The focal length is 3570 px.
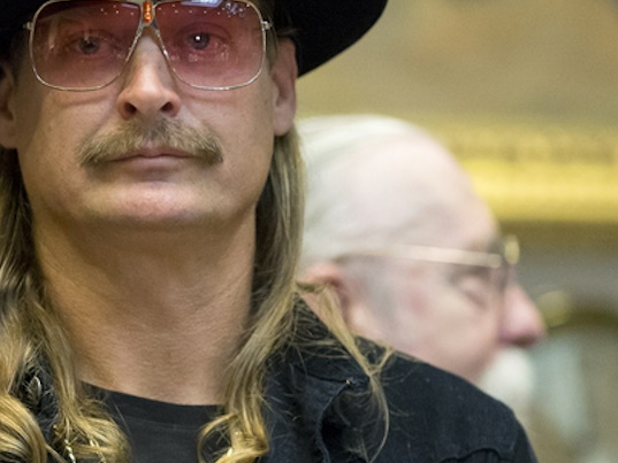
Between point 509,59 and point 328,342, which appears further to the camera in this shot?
point 509,59

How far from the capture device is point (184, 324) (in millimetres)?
4556

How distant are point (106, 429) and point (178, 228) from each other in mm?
271

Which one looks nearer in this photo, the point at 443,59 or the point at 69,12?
the point at 69,12

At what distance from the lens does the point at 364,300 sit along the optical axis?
6772 millimetres

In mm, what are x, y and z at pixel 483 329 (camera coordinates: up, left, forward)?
(-188, -336, 6868)

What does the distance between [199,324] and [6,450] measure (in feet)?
1.63

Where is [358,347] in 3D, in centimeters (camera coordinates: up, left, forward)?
(-16, -7, 484)

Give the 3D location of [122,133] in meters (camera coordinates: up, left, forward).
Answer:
(0.12, 0.23, 4.35)

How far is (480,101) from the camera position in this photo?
11793 mm

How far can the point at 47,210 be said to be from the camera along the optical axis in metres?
4.58

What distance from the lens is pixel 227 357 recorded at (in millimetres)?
4644

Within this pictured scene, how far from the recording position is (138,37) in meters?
4.41

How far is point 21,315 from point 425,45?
287 inches

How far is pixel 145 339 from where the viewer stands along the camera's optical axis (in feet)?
14.8

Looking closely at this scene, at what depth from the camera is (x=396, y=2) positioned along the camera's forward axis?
11.7m

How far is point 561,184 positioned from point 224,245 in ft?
23.5

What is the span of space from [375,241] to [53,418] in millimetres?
2567

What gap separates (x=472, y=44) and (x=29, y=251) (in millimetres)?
7150

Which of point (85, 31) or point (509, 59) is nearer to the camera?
point (85, 31)

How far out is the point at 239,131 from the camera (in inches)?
177
